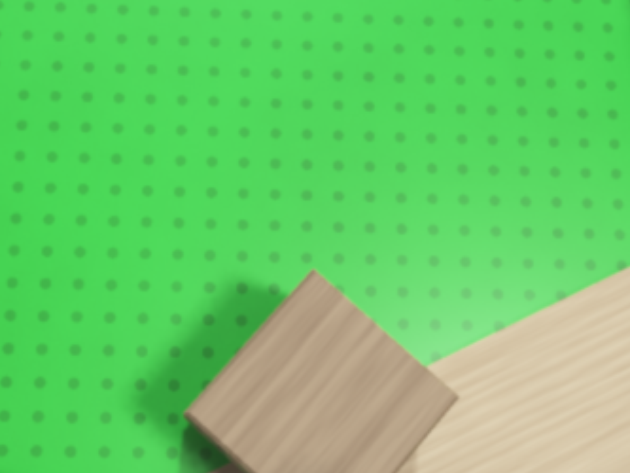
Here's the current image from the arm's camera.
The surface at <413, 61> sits 0.307 m from the camera.
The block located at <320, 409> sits 0.236 m from the camera.
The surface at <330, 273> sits 0.291 m from the camera.
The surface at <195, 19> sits 0.301 m from the camera.
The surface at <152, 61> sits 0.297 m from the camera.
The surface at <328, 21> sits 0.306 m from the camera.
